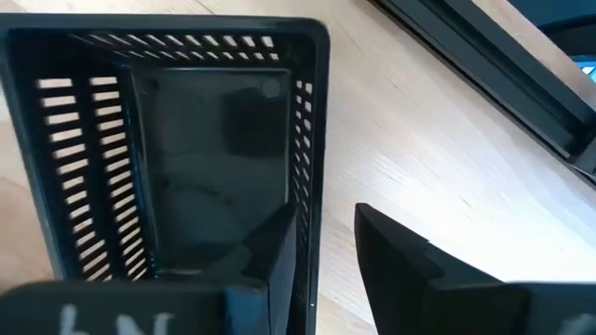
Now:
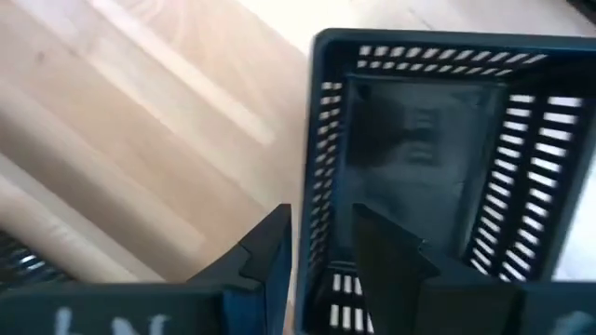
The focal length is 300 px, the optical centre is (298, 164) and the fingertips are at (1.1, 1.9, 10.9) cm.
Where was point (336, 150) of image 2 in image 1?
[128, 150]
